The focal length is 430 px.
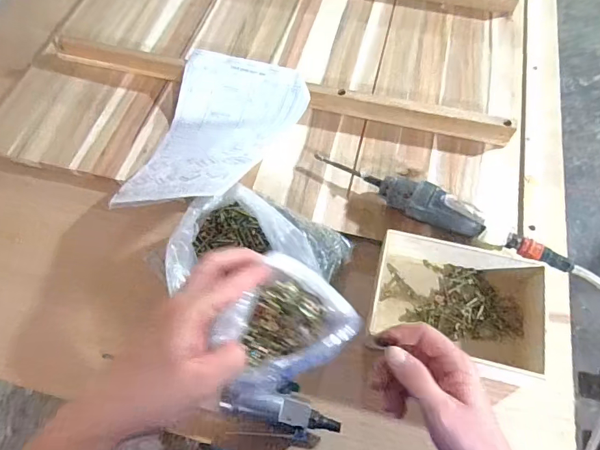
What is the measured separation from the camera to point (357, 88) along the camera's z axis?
709mm

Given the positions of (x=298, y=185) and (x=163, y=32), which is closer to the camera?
(x=298, y=185)

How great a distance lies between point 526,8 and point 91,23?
81.0 cm

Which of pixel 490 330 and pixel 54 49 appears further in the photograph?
pixel 54 49

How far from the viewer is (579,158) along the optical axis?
1.650m

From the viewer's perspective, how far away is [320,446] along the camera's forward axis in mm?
514

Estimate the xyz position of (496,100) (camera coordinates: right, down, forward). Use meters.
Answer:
(0.317, -0.202, 0.685)

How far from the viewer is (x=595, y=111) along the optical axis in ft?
5.422

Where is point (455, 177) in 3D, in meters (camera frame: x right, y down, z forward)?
(0.227, -0.072, 0.631)

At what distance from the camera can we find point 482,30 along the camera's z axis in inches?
29.75

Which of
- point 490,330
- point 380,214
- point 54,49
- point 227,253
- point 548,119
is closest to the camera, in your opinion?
point 227,253

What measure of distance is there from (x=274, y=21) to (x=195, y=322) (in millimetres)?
661

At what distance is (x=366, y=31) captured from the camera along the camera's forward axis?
0.761 metres

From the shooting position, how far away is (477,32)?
75.0cm

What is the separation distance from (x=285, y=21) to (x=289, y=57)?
90 mm

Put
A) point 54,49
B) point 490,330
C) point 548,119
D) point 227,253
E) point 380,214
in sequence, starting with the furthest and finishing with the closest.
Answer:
point 54,49 > point 548,119 > point 380,214 > point 490,330 > point 227,253

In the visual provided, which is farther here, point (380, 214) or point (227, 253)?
point (380, 214)

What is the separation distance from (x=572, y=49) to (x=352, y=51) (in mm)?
1623

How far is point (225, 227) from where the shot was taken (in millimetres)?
549

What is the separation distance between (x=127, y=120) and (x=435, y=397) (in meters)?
0.595

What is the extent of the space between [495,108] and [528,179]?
0.132 metres

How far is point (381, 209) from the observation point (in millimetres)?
607

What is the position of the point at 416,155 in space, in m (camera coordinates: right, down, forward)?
(0.176, -0.107, 0.649)
